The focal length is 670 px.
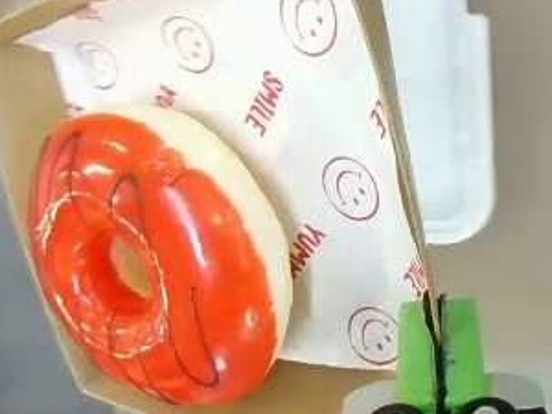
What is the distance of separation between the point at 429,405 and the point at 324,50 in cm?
8.8

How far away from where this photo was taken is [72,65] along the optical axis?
204mm

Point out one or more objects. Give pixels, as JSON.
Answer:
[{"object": "flimsy cardboard boat", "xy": [0, 142]}]

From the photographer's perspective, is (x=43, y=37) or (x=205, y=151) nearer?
(x=205, y=151)

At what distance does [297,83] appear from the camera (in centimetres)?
16.6

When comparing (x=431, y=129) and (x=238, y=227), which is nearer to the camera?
(x=238, y=227)

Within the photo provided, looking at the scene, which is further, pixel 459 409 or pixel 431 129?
pixel 431 129

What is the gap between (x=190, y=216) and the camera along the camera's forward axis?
0.159 metres

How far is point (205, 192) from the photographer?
0.523ft

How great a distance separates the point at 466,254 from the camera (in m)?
0.540

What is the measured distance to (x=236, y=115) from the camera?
7.02 inches

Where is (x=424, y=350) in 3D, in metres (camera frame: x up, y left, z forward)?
(-0.029, -0.029, 0.128)

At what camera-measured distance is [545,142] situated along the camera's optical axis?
475mm

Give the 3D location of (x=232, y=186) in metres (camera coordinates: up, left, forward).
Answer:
(0.005, 0.011, 0.162)

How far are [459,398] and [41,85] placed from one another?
16.2 centimetres

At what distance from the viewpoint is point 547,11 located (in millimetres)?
435

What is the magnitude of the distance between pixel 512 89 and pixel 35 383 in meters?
2.458

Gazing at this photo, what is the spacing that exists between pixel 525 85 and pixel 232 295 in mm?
376
